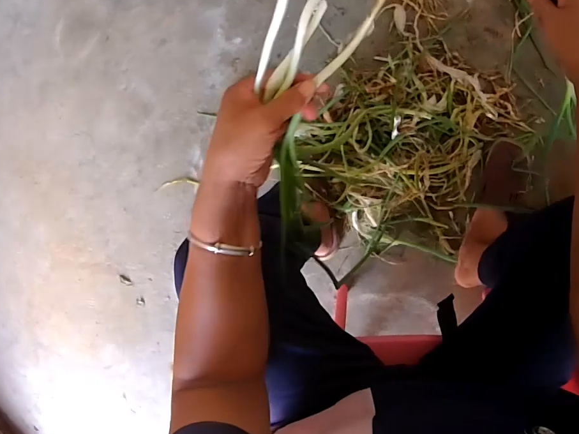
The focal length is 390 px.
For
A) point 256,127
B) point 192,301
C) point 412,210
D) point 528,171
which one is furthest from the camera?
point 412,210

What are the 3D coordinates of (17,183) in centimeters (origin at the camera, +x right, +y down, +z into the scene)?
(-90.0, -9.8, 106.5)

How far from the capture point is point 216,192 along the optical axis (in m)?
0.307

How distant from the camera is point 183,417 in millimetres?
318

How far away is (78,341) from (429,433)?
109.6 cm

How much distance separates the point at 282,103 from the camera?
303mm

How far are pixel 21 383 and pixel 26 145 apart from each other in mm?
989

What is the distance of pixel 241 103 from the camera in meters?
0.300

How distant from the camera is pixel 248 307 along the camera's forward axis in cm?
33.7

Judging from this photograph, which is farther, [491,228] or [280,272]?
[491,228]

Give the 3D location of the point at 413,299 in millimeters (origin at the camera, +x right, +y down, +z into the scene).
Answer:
(277, 186, 836)

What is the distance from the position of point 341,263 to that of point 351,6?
1.870 ft

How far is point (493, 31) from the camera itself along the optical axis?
696 millimetres

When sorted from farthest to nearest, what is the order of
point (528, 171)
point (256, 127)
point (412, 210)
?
point (412, 210), point (528, 171), point (256, 127)

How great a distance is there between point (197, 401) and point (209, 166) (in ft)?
0.690

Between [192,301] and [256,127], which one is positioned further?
[192,301]

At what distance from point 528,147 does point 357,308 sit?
495 millimetres

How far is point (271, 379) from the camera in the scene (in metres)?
0.422

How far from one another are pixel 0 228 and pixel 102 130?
0.619 metres

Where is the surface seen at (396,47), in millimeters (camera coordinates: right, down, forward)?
(226, -353, 747)

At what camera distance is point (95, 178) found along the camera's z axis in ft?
3.248

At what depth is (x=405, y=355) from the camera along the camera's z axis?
56.1cm
